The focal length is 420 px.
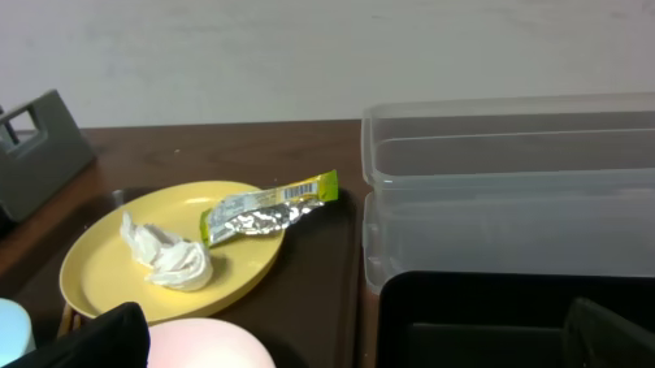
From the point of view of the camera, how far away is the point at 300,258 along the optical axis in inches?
14.46

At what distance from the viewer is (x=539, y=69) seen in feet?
1.775

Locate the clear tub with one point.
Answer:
(559, 186)

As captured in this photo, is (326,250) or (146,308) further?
(326,250)

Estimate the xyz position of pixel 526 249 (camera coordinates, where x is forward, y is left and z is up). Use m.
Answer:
(0.345, -0.168, -0.055)

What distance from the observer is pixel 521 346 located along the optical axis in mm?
270

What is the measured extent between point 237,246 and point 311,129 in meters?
0.262

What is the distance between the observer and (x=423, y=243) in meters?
0.364

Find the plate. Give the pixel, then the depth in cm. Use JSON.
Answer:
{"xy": [102, 260], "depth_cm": 37.1}

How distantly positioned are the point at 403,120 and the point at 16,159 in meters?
0.410

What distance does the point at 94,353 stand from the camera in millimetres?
83

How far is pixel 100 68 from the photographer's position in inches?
24.57

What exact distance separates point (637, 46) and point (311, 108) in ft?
1.420

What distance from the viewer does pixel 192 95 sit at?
62.7 cm

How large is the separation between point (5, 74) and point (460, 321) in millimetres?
727

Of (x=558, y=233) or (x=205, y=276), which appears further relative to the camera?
(x=558, y=233)

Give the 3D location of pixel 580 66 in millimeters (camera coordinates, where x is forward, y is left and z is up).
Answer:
(533, -331, 153)

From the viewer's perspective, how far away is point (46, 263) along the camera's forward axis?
39.2 cm

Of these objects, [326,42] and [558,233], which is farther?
[326,42]
